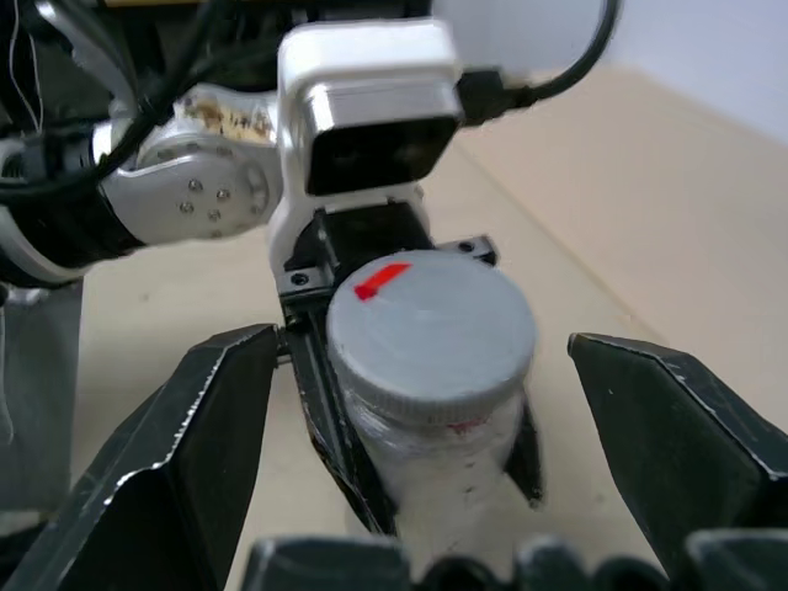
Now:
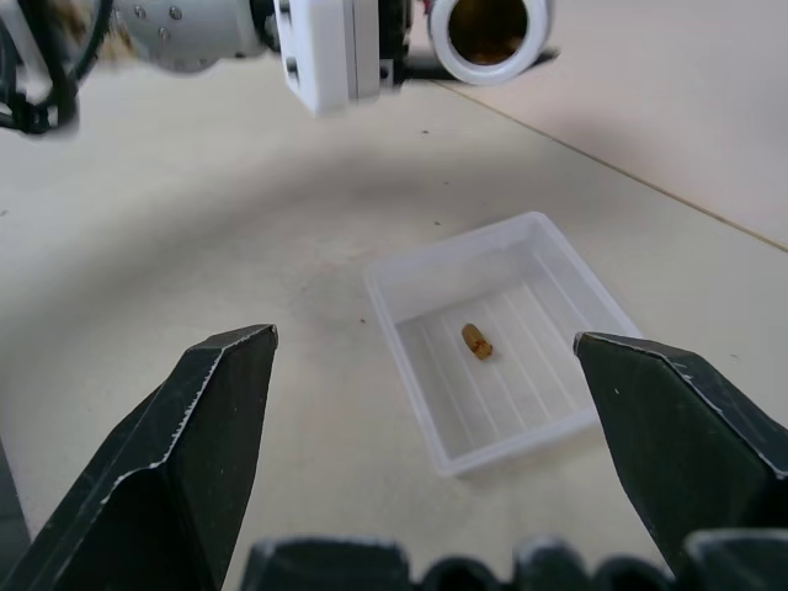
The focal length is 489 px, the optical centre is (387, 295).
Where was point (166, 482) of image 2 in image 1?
on the gripper
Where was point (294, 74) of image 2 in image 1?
moved
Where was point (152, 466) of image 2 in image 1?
on the gripper
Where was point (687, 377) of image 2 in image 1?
on the gripper
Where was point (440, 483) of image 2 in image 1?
out of view
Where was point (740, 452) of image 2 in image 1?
on the gripper
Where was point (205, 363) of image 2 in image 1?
on the gripper
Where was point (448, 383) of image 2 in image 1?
out of view
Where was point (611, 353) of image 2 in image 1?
on the gripper
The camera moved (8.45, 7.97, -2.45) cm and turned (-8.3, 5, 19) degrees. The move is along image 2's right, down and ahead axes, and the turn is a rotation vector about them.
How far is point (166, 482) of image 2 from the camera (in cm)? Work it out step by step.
Match in image 1: it moves with the camera, so can't triangulate
Depth by eye ≈ 5.8 cm
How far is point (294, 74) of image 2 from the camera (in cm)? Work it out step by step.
Match in image 1: it moved, so can't triangulate
Depth by eye ≈ 16.9 cm
